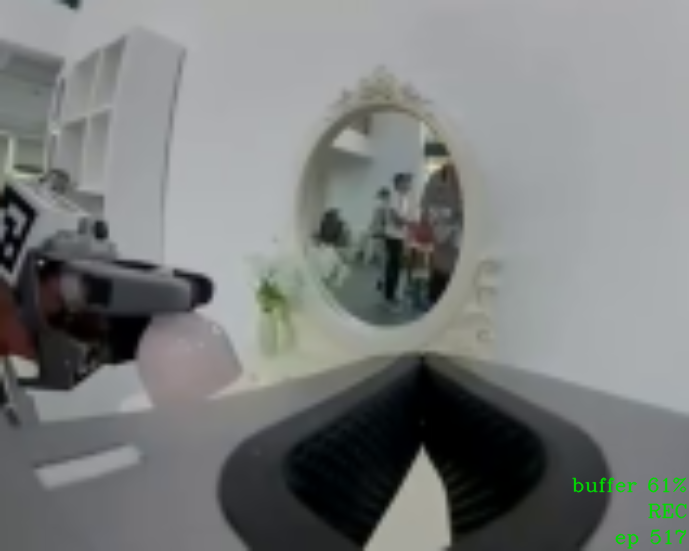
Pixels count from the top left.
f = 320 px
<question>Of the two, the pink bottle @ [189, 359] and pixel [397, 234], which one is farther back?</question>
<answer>pixel [397, 234]</answer>
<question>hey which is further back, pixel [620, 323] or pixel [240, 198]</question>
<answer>pixel [240, 198]</answer>
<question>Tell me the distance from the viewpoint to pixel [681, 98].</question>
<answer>39.3 cm</answer>
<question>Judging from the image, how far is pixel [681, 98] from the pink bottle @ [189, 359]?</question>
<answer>99.0 cm</answer>
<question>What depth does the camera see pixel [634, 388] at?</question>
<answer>58.6 cm</answer>
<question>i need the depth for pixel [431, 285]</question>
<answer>77.6 cm</answer>
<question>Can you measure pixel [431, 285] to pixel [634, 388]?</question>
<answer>57.4 cm</answer>
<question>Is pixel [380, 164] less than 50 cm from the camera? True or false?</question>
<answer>false</answer>
